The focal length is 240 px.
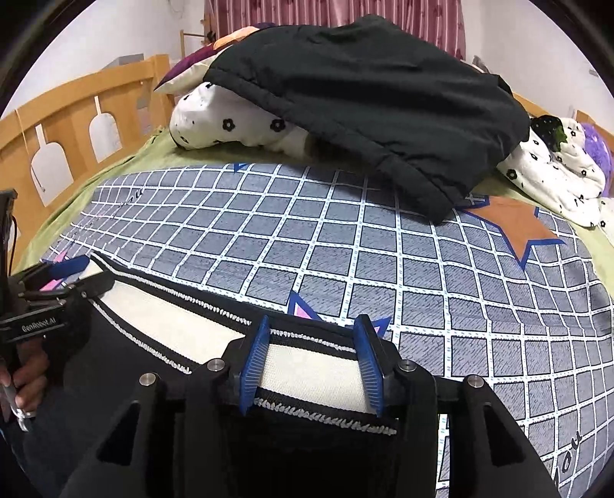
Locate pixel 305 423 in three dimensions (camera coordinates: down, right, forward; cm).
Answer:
(6.6, -0.2, 7.9)

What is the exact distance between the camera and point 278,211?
271mm

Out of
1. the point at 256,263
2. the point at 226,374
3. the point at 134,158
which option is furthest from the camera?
the point at 134,158

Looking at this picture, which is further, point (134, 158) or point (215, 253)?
point (134, 158)

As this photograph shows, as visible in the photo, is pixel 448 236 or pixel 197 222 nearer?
pixel 448 236

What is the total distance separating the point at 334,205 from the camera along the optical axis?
27.2 centimetres

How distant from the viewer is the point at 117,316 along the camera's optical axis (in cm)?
12.6

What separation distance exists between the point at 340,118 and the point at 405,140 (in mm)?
80

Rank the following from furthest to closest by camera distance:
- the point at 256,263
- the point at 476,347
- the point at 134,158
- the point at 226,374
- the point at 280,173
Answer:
1. the point at 134,158
2. the point at 280,173
3. the point at 256,263
4. the point at 476,347
5. the point at 226,374

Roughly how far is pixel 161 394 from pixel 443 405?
9.7cm

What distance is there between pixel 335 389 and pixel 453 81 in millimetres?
355

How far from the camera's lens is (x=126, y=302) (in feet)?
0.439

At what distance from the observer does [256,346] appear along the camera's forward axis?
90 millimetres

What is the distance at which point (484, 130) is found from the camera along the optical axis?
0.201m

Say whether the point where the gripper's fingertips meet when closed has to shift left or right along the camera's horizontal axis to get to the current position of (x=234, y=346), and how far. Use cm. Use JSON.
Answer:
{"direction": "left", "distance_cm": 3.3}

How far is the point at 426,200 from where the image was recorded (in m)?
0.229

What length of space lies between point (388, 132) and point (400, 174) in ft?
0.178

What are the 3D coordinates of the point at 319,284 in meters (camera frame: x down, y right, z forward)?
(0.019, 0.007, 0.193)

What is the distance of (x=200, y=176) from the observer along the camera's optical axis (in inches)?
12.78

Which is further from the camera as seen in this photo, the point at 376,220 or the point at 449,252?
the point at 376,220

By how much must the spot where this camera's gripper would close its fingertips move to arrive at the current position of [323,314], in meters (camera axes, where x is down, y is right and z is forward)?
(0.003, 0.008, 0.044)

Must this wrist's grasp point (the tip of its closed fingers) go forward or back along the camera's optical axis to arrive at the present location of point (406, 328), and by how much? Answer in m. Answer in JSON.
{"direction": "forward", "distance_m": 0.032}

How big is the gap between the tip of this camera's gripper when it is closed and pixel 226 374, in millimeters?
65

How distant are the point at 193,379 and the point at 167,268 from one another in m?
0.184

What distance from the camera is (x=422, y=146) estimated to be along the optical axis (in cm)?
21.9

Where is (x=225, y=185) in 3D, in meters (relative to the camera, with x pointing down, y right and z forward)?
(-0.108, -0.122, 0.311)

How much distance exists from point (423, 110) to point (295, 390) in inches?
12.05
